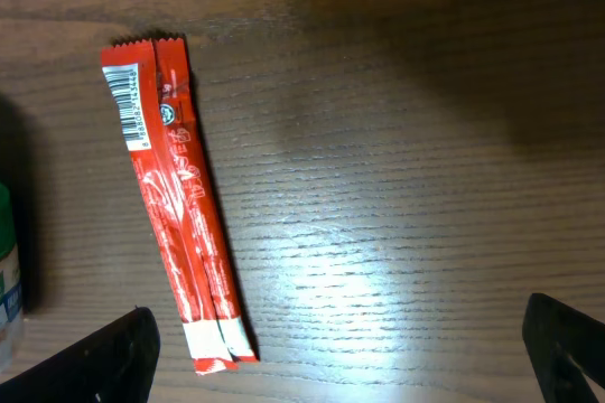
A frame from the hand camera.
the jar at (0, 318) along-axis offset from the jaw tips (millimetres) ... 50
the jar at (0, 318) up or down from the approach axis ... down
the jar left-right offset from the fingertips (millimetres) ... left: 146
